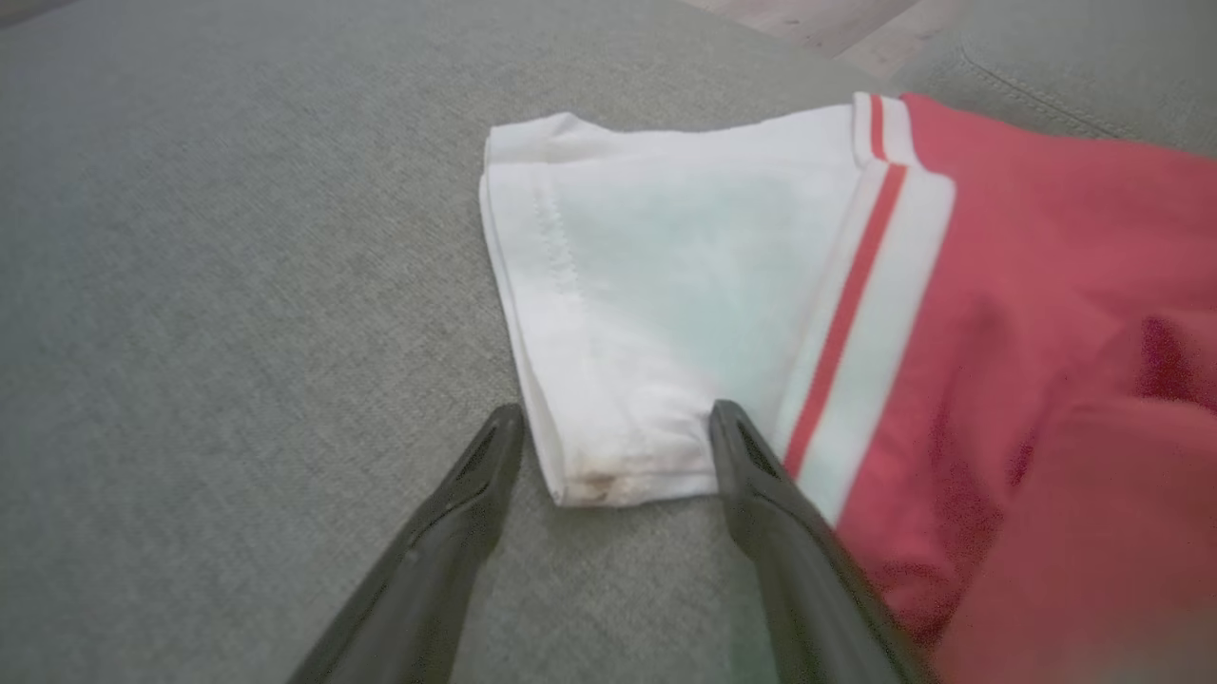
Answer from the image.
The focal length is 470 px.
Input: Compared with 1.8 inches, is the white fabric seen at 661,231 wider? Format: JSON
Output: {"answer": true}
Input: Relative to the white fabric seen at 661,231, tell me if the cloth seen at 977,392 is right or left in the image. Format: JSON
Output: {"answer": "right"}
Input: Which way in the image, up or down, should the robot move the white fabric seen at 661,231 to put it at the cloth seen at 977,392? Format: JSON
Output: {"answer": "down"}
